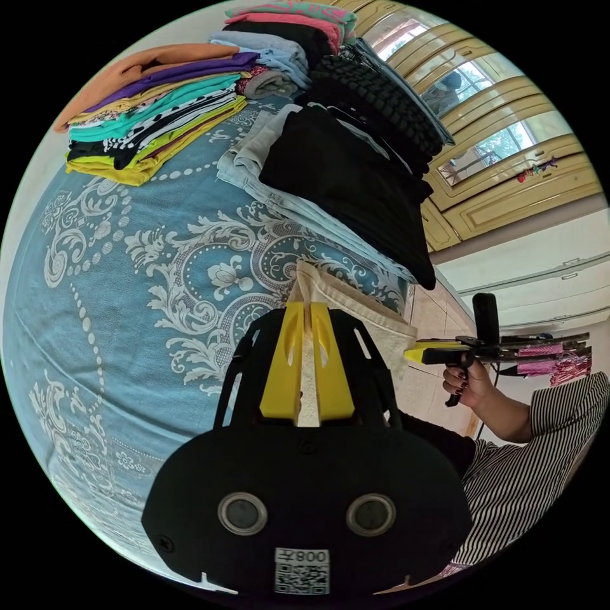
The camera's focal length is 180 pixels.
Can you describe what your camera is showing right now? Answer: Stacks of folded clothes sit on a blue patterned bedspread, with wooden cabinets behind and a person in a striped top holding another gripper on the right.
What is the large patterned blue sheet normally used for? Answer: Covering a bed
distance the black garment @ <356, 184> and the surface at <442, 195> Answer: roughly 1378 mm
Is the surface at <442, 195> set back farther from the camera than the surface at <338, 303>? (Y/N) Answer: Y
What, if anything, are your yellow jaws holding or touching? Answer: A piece of cream-coloured fabric
